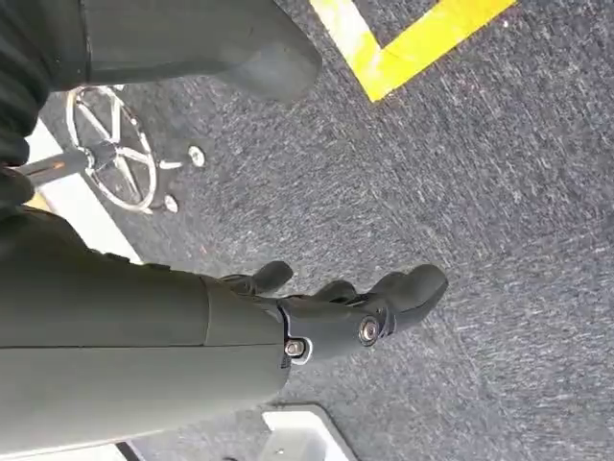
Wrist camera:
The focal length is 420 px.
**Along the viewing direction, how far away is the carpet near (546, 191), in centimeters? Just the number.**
57.2

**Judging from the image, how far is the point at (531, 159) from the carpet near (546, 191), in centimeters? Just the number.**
5.2

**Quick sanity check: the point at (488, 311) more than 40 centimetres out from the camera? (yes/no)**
yes

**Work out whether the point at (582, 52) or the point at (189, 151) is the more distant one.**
point at (189, 151)

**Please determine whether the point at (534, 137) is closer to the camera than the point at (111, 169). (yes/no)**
yes

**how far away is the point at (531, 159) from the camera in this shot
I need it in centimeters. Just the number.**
56.4

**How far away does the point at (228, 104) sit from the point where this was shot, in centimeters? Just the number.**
83.9

